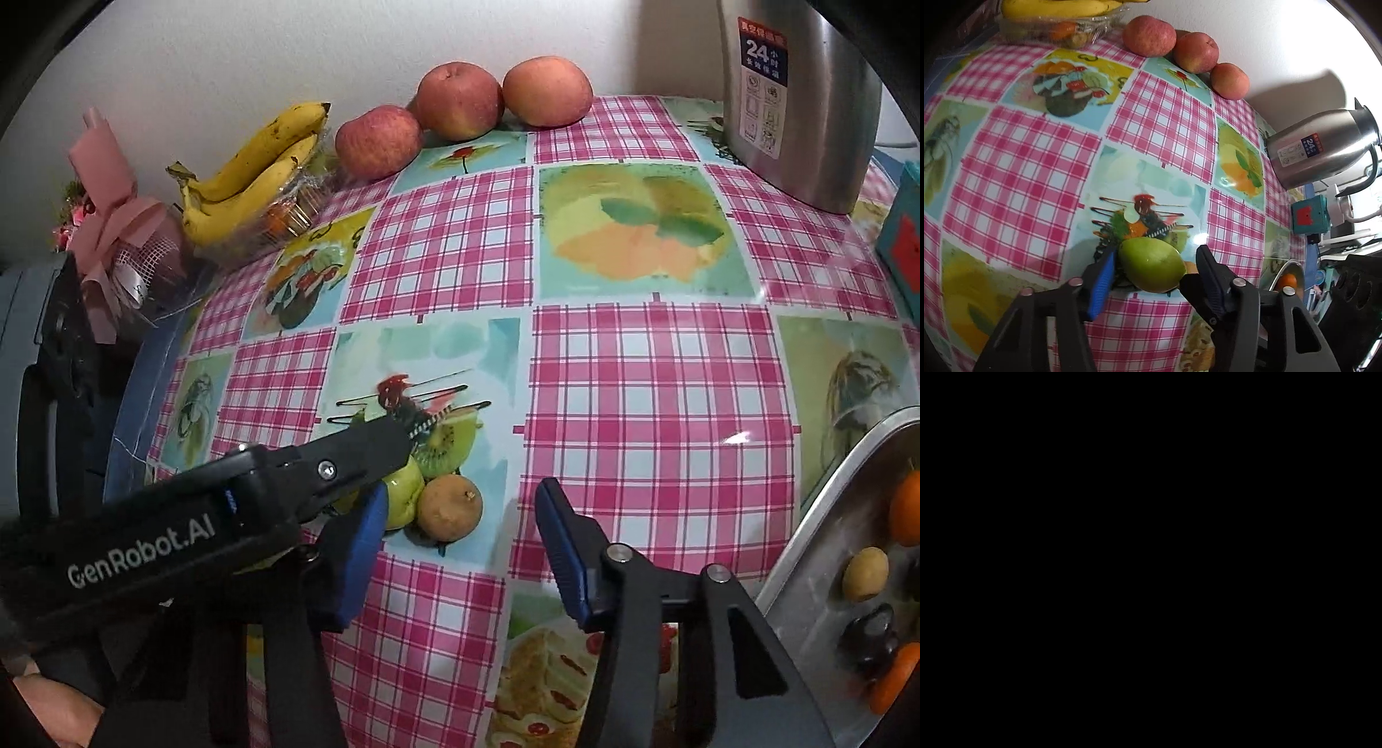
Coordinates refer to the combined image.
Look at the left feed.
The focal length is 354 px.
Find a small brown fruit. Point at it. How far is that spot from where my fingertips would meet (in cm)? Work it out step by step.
Where the fingertips would meet: at (462, 492), depth ≈ 12.9 cm
Small brown fruit: at (450, 507), depth ≈ 12.8 cm
Ahead = object depth - fingertip depth = 12.8 - 12.9 = -0.1 cm
Right of the fingertips ≈ -0.4 cm
Down from the fingertips ≈ 0.5 cm
Total distance = √(ahead² + right² + down²) = √((-0.1)² + (-0.4)² + 0.5²) = 0.6 cm
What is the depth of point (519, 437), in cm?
14.7
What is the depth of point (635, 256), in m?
0.153
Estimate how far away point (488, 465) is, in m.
0.148
